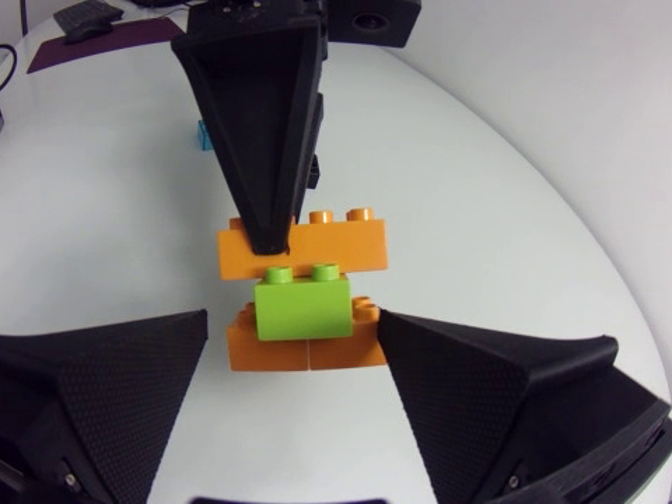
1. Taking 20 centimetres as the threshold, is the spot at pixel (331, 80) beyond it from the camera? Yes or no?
Yes.
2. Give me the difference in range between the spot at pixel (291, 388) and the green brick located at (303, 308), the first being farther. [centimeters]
Approximately 8.1 centimetres.
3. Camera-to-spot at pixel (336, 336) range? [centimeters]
Approximately 10.5 centimetres.
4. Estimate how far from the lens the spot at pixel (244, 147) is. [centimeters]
Approximately 9.9 centimetres.
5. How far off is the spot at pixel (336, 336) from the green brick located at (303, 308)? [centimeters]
Approximately 1.5 centimetres.
